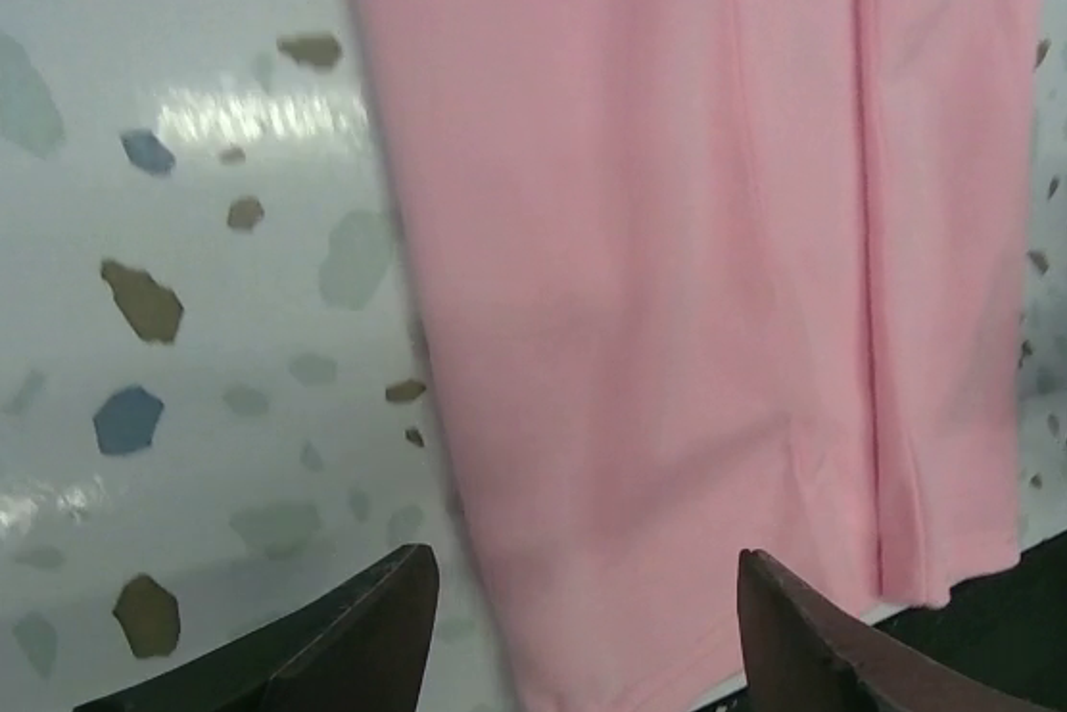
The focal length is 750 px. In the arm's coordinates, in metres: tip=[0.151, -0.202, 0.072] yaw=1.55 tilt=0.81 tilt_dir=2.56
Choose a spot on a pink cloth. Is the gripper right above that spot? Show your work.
Pink cloth: at (714, 204)
Where the gripper would land: (476, 492)
Error right in the image: about 0.077 m
Error up in the image: about 0.081 m
Image right, in the arm's axes = (cos(yaw), sin(yaw)) = (cos(1.55), sin(1.55)) = (0.021, 1.000)
Image up, in the arm's axes = (-sin(yaw), cos(yaw)) = (-1.000, 0.021)
Move = error right * image right + error up * image up = 0.077 * (0.021, 1.000) + 0.081 * (-1.000, 0.021) = (-0.079, 0.079) m
Goal = tip + move = (0.151, -0.202) + (-0.079, 0.079) = (0.072, -0.123) m
Length of the move = sqrt((-0.079)^2 + 0.079^2) = 0.112 m
Lined up (within 0.02 m)? 0.112 >= 0.02, so no
